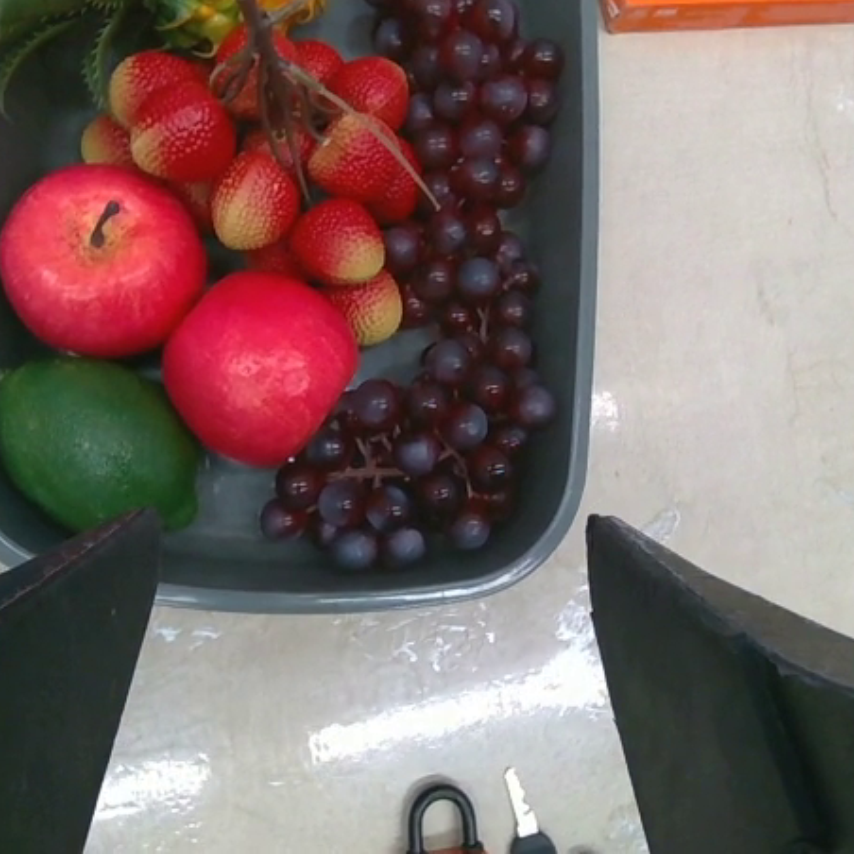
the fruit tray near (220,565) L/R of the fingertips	Left
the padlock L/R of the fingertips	Right
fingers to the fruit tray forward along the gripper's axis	7.8 cm
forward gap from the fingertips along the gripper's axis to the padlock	1.2 cm
